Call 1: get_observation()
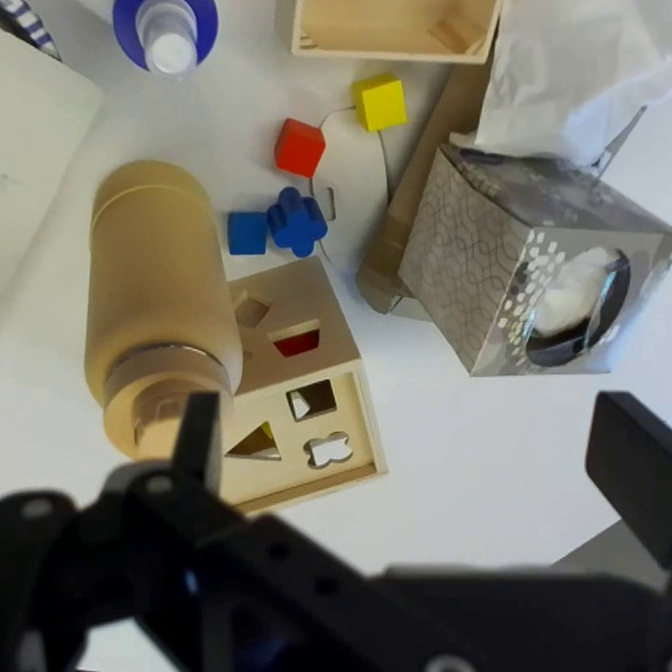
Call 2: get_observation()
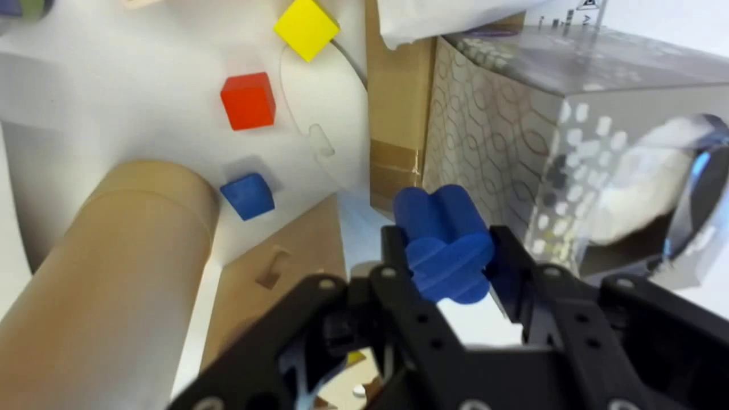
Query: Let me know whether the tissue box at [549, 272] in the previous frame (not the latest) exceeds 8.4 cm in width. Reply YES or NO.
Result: YES.
